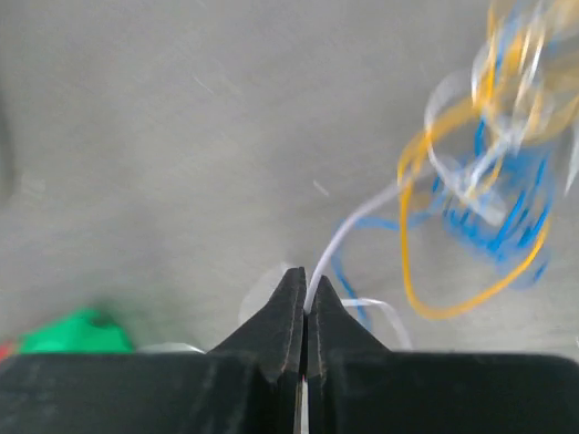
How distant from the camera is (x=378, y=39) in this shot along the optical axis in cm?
23.0

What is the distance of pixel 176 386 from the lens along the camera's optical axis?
3.3 centimetres

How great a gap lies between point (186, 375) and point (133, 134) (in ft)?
1.104

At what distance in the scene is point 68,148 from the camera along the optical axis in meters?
0.388

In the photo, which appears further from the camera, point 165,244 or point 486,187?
point 165,244

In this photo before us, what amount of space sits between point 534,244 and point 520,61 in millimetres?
88

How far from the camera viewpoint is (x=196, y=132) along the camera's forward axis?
0.308 metres

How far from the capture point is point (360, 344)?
0.084m

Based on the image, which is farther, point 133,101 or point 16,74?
point 16,74

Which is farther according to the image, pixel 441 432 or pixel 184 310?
pixel 184 310

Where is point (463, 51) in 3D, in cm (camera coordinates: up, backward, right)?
(8.1, -21.0, 8.6)

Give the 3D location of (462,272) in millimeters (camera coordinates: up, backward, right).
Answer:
(-30, -230, 94)

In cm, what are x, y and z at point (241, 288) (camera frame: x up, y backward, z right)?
(-5.2, -31.5, -3.4)

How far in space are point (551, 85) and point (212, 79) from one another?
201 mm

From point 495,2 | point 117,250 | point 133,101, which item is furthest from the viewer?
point 117,250

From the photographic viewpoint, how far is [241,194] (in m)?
0.298

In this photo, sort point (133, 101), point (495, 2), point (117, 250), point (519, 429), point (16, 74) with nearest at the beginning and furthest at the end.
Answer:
point (519, 429) → point (495, 2) → point (133, 101) → point (117, 250) → point (16, 74)

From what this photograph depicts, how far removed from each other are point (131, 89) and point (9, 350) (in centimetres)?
30.5

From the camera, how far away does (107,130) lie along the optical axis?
0.356 m

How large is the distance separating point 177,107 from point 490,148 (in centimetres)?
21.1

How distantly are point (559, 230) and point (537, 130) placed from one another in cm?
5.0

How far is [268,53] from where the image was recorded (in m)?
0.267

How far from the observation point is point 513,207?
21.1 centimetres
